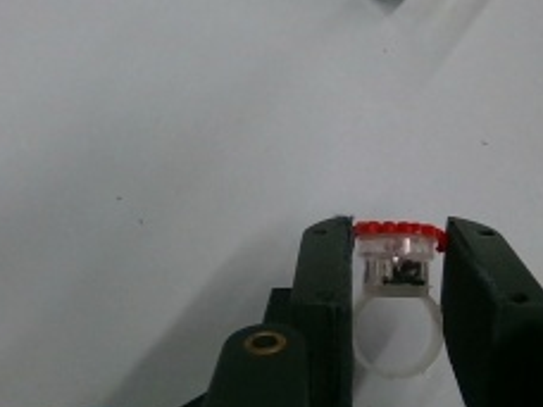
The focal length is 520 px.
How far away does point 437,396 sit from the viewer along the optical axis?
0.125m

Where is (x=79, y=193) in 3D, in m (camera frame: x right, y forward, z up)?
(-0.048, 0.141, 0.002)

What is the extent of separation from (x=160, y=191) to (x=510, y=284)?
96 millimetres

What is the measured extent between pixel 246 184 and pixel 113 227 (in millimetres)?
36

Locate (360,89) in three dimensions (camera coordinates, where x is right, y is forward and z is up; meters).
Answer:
(0.029, 0.166, 0.037)

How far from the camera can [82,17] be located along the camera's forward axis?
164 mm

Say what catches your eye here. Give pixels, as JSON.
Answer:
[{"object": "ring", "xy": [396, 324]}]

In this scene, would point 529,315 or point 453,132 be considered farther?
point 453,132

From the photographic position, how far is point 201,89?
0.520ft

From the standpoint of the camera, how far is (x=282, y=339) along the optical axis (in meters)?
0.070

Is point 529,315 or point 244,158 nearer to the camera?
point 529,315

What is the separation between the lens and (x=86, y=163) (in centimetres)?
14.5

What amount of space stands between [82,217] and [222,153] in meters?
0.040

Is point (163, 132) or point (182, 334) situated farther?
point (163, 132)

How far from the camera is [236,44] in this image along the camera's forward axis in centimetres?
16.7

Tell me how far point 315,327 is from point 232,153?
85mm

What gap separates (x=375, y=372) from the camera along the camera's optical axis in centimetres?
12.0

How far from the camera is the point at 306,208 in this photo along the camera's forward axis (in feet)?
0.480
